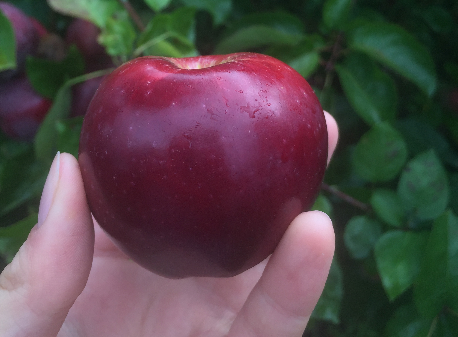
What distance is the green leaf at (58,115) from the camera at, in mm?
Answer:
251
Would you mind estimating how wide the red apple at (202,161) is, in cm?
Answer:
8.3
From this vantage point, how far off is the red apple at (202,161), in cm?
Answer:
17.3
